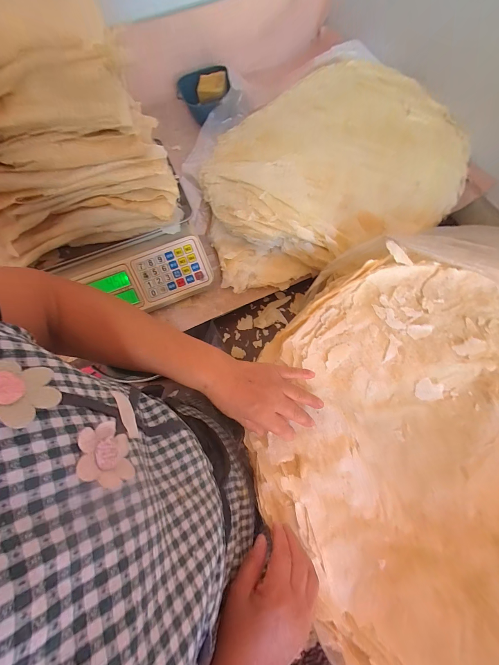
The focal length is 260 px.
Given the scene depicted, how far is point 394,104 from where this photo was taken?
537 millimetres

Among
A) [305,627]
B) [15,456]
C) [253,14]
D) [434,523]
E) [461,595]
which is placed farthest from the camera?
[253,14]

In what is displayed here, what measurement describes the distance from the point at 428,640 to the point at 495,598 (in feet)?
0.30

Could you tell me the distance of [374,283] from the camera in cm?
41.7

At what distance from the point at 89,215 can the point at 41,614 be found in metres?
0.45

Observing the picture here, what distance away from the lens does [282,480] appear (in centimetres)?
33.7

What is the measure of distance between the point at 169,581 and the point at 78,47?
0.46m

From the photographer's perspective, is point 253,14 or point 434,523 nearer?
point 434,523

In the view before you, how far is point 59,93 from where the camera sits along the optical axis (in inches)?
11.26

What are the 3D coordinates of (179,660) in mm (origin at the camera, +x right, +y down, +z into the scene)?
(-38, 180, 145)

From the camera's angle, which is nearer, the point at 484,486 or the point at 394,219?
the point at 484,486

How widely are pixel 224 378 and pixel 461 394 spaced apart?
0.38 metres

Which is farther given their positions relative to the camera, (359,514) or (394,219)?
(394,219)

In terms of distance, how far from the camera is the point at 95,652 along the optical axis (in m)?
0.12

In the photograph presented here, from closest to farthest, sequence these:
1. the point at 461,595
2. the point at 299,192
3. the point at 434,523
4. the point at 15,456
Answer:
the point at 15,456 < the point at 461,595 < the point at 434,523 < the point at 299,192

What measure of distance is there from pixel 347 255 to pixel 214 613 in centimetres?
47.5

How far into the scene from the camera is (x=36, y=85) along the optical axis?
0.28 meters

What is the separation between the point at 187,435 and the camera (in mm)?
262

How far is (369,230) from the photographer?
49.7cm

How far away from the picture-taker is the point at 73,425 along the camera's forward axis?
0.517 feet

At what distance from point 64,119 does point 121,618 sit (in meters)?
0.46

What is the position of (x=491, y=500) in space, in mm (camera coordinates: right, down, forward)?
(328, 229, 359)

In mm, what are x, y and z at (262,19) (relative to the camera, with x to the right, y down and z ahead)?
(31, -733, 617)
